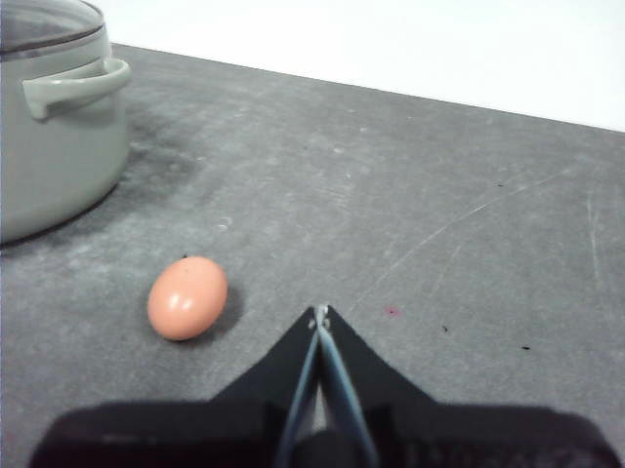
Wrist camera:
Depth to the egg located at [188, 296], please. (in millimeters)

251 mm.

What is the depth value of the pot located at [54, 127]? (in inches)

About 11.3 in from the camera.

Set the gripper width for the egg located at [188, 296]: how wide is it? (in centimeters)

The egg located at [188, 296]: about 4.2 cm.

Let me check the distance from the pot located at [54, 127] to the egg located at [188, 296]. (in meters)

Estimated: 0.147 m.

